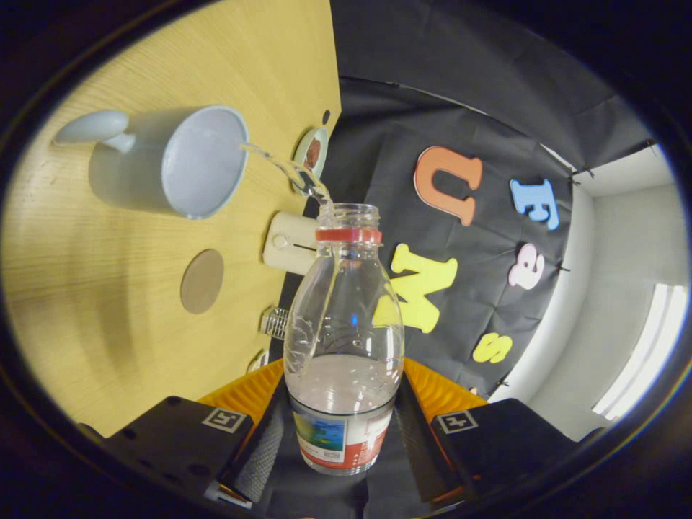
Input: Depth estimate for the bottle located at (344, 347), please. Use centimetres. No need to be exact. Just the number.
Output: 9
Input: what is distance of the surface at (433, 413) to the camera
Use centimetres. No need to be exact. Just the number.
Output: 7
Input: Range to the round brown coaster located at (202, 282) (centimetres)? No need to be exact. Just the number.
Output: 32
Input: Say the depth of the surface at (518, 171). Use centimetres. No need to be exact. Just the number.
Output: 83
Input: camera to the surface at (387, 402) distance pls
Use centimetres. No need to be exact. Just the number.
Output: 10
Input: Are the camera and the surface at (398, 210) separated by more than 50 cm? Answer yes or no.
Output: yes
